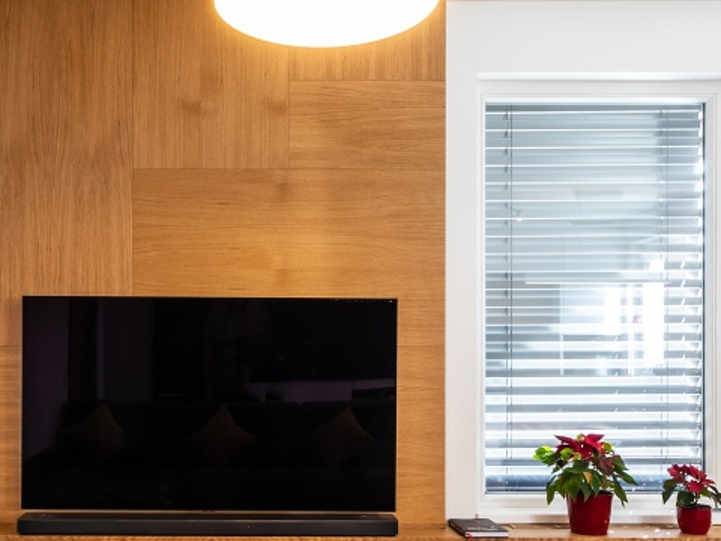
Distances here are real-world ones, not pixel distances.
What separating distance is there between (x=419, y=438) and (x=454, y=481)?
24 cm

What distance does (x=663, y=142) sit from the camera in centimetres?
430

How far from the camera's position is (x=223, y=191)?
3838 mm

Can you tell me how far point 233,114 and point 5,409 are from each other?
1.58 m

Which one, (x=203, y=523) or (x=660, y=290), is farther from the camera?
(x=660, y=290)

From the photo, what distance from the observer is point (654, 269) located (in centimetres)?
421

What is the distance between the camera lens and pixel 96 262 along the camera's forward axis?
3.74 meters

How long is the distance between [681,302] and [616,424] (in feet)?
1.99

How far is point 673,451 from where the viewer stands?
4.13 m

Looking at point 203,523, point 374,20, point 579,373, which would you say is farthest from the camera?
point 579,373

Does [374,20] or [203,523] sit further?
[203,523]

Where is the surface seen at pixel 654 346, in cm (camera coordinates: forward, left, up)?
(418, -127, -35)

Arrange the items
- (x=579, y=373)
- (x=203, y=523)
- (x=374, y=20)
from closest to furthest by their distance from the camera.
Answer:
(x=374, y=20), (x=203, y=523), (x=579, y=373)

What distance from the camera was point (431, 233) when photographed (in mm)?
3957

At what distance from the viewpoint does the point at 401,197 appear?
3955mm

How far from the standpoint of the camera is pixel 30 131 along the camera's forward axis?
377 centimetres

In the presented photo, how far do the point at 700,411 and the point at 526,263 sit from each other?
1.00 metres

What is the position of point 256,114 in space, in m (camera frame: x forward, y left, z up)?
(3.89, 0.45, 0.65)

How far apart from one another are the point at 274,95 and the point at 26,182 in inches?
43.7

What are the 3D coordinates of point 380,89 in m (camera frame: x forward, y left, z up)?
(3.99, -0.07, 0.75)

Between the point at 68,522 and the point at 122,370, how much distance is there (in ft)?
2.12

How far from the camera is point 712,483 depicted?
4039mm

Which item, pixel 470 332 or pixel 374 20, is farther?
pixel 470 332
